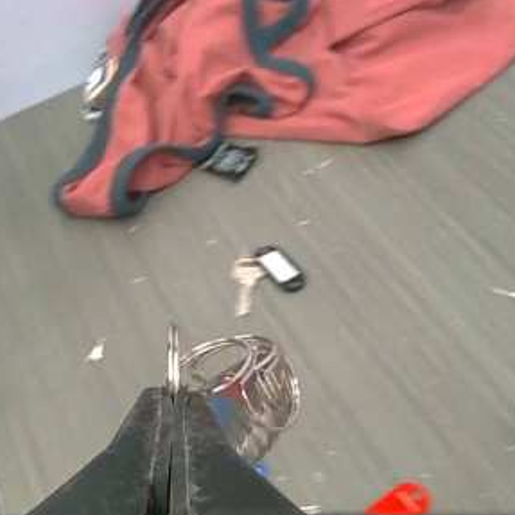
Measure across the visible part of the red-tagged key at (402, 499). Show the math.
Real size ≈ 2.9 cm
Endpoints: (379, 499), (431, 499)
Size in the image = 431 - 379 = 52 px
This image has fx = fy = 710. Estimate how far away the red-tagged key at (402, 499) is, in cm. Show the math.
Distance from the camera = focal length × real size / size in the image = 710 × 2.9 / 52 = 39.6 cm
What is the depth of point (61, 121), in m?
0.68
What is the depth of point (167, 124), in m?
0.60
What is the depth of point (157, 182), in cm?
59.0
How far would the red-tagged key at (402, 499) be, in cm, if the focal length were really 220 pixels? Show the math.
Distance from the camera = focal length × real size / size in the image = 220 × 2.9 / 52 = 12.3 cm
